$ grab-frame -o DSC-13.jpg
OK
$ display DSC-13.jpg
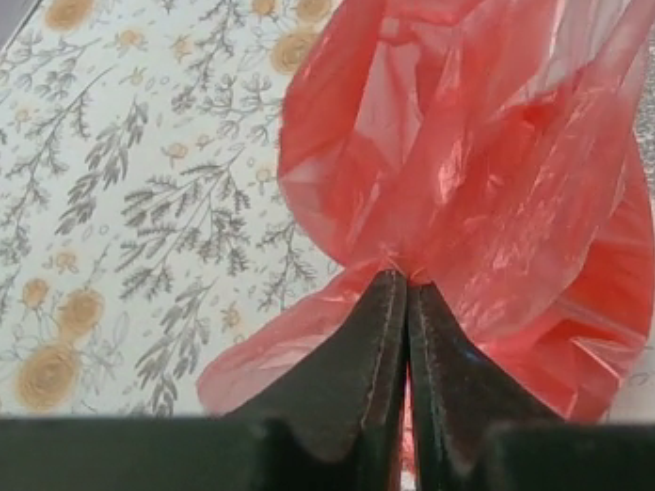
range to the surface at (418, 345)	0.105 metres
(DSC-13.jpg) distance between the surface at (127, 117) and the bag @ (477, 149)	0.418 metres
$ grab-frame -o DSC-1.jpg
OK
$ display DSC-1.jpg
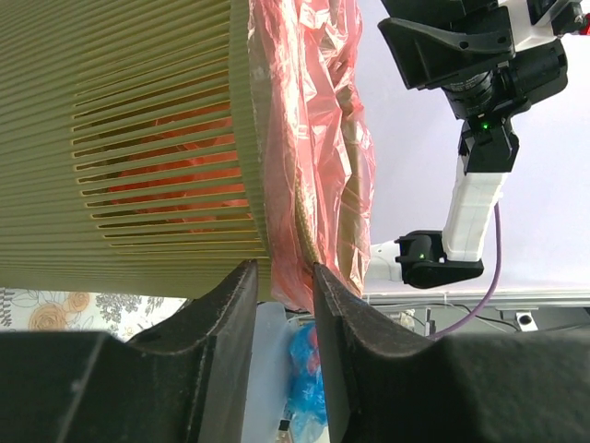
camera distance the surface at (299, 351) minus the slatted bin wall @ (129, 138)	0.913 metres
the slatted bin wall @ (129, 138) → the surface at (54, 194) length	0.056 metres
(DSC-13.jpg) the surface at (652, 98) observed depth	0.428 metres
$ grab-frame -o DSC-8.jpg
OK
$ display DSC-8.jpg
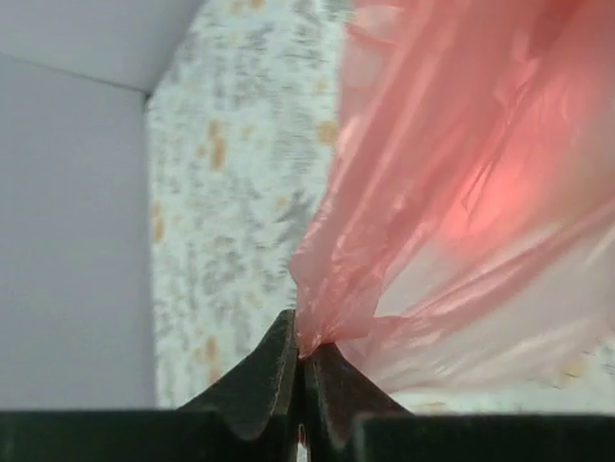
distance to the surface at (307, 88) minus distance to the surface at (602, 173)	0.226 metres
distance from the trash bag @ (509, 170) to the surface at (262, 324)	0.277 metres
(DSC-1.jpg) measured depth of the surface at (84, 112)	0.162 metres
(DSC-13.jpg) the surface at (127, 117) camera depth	0.532 metres
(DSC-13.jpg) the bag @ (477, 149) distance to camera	0.158 metres
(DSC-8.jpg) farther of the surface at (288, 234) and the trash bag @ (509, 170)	The surface at (288, 234)
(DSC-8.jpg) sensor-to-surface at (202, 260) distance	0.589 metres
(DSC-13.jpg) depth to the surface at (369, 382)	0.091 metres
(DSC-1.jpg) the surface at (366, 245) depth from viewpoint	0.314 metres
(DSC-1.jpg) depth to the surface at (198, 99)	0.142 metres
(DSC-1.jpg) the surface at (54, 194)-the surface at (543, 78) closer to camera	The surface at (54, 194)
